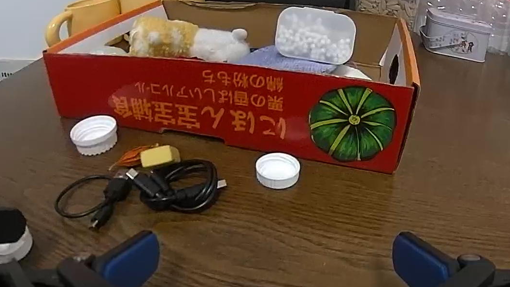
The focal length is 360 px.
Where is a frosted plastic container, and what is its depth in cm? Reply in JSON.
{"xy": [318, 35], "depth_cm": 28.5}
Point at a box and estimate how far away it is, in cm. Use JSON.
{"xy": [449, 35], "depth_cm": 49.8}
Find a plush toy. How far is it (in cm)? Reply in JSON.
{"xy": [154, 35], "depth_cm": 32.2}
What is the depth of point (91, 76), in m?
0.277
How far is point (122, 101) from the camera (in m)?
0.284
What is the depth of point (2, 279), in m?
0.066
